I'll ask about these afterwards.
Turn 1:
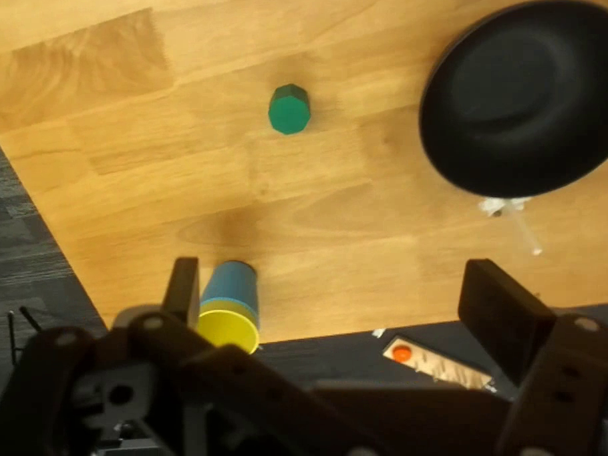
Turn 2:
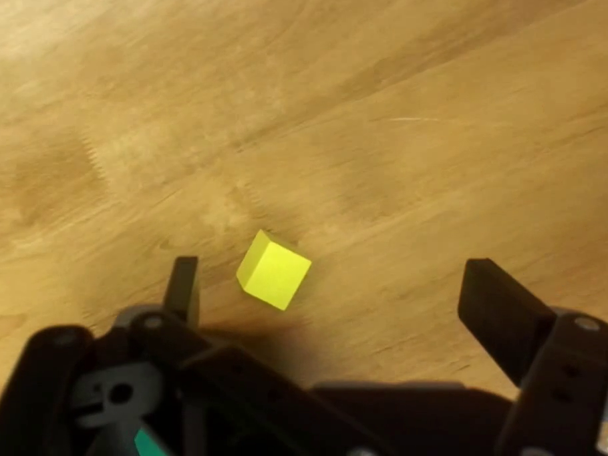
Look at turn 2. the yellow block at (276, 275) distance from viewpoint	11.3 in
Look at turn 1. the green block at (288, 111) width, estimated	1.5 in
